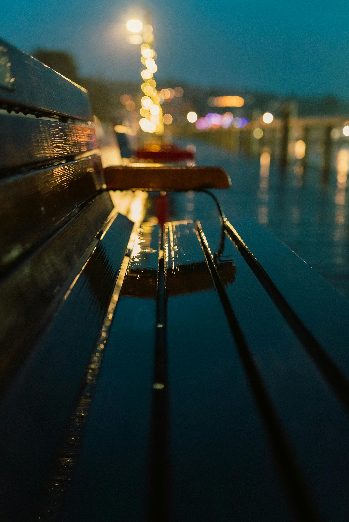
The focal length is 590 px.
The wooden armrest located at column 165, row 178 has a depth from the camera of 188.7 cm.
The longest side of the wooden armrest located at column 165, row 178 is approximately 40.0 cm.
